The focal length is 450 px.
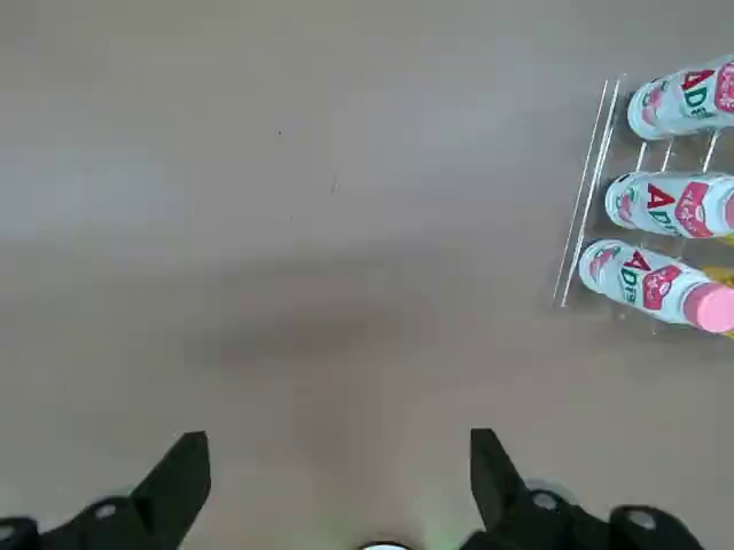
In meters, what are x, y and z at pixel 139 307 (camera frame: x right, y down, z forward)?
(-0.335, 0.045, 0.646)

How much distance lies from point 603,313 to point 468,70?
0.365 m

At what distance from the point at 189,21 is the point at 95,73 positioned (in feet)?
0.482

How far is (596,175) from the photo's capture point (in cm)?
56.1

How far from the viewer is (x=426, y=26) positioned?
0.543m

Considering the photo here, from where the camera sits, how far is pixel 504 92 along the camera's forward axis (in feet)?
1.808

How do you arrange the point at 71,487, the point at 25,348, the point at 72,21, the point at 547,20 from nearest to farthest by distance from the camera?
the point at 547,20 < the point at 72,21 < the point at 25,348 < the point at 71,487

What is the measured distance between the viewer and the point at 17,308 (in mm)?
662

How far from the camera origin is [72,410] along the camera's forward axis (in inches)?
27.14

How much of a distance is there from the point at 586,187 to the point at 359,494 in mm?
550

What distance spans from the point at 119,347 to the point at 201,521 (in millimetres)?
314

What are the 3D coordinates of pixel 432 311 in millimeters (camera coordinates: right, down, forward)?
(89, 47, 615)

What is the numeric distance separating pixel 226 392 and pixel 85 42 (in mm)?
513

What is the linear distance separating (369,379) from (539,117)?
0.418 metres

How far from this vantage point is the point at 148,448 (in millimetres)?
693

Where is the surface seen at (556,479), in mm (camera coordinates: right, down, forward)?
(278, 300, 651)

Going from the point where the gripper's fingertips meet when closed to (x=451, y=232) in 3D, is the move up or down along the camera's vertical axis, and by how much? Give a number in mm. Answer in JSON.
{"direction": "up", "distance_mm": 114}

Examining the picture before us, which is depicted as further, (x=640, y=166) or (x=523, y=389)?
(x=523, y=389)

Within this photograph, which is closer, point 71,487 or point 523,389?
point 523,389

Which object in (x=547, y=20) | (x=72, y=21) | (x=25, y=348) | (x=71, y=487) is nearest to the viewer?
(x=547, y=20)

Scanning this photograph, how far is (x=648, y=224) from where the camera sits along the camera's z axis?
0.464m

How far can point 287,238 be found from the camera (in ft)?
2.001

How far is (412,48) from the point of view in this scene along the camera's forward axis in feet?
1.802

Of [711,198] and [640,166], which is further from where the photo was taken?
[640,166]

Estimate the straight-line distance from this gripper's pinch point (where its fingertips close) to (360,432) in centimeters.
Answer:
53.5

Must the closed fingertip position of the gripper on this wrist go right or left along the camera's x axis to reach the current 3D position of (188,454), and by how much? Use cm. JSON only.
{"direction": "left", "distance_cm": 4.3}

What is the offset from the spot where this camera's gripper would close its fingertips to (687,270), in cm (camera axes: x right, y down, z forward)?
(29.8, -6.0, 24.4)
